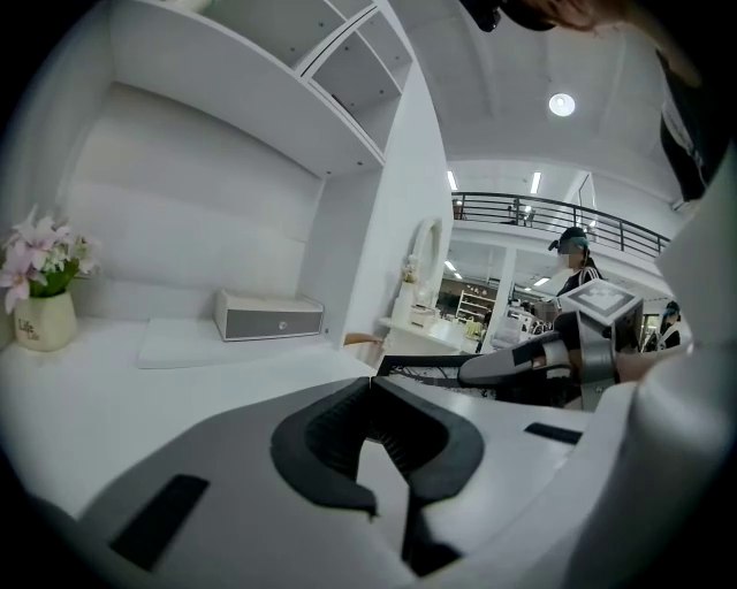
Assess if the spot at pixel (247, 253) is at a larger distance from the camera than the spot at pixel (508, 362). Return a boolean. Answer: True
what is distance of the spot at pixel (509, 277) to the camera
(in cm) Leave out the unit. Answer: 277
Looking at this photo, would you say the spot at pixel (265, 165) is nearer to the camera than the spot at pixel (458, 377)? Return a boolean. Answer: False
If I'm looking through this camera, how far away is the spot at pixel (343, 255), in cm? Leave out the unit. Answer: 44
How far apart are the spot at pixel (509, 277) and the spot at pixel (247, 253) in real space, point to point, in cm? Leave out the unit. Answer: 382
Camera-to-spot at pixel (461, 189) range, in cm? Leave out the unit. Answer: 397
